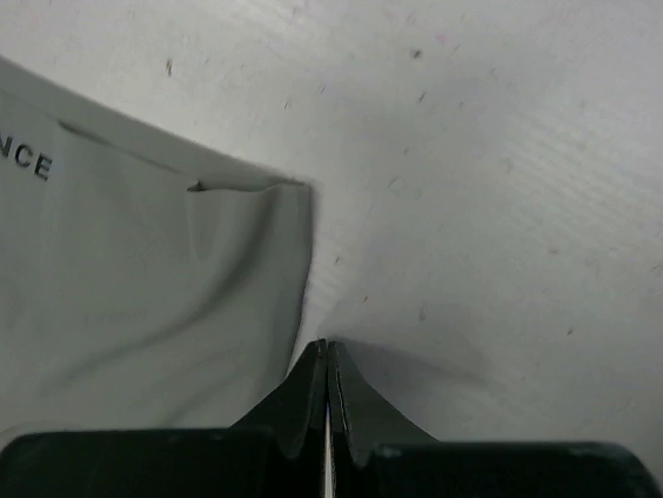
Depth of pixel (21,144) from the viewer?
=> ~15.8 cm.
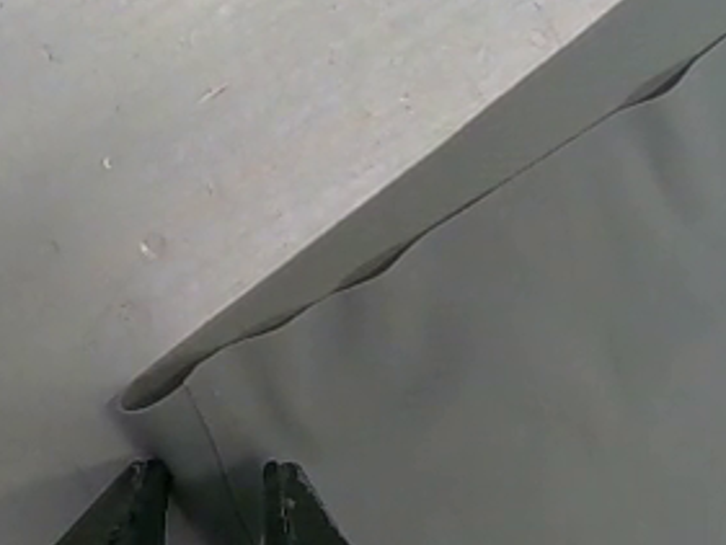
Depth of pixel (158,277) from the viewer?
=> ~14.3 cm.
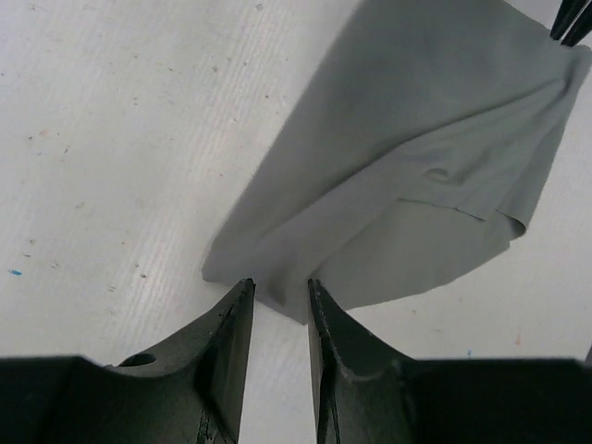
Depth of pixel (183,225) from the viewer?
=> ~19.6 cm.
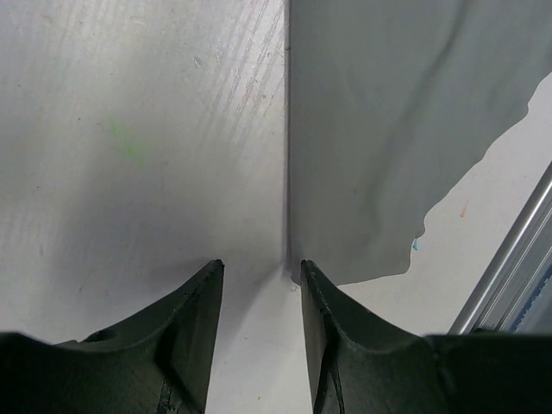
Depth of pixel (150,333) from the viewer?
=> ~7.2 cm.
